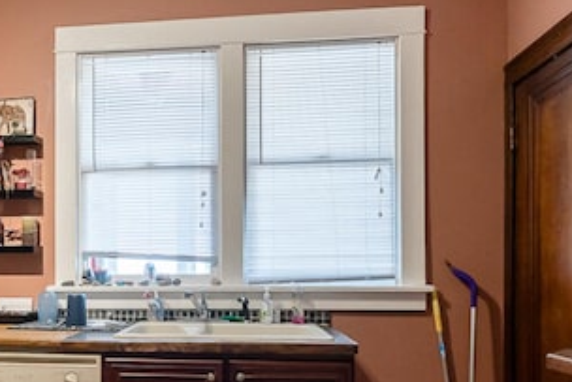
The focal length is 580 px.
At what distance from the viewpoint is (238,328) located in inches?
99.8

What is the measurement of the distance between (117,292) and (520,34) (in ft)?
7.10

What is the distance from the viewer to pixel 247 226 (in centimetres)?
284

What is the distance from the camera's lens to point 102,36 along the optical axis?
2.89 m

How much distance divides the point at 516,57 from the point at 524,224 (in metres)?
0.74

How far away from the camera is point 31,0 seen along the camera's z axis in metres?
2.95

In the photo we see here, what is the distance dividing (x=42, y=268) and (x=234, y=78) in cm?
134

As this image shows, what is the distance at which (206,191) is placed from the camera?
285 cm

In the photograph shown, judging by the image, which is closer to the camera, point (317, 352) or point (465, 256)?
point (317, 352)

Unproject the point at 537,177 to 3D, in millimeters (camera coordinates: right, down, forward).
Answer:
(1017, -33, 2676)

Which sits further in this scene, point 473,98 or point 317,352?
point 473,98

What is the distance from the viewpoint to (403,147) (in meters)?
2.91

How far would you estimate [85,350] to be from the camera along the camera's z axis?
1991mm

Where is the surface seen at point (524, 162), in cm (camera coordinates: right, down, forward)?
(100, -10, 278)

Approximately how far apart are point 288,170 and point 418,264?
2.46 feet

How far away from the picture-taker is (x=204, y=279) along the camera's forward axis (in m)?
2.77

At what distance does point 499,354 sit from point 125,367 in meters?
1.77

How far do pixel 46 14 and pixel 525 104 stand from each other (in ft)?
7.54

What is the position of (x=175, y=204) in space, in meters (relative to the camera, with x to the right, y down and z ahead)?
(-0.55, 0.07, 2.83)

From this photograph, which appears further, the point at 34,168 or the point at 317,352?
the point at 34,168

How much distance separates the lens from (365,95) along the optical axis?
297 cm
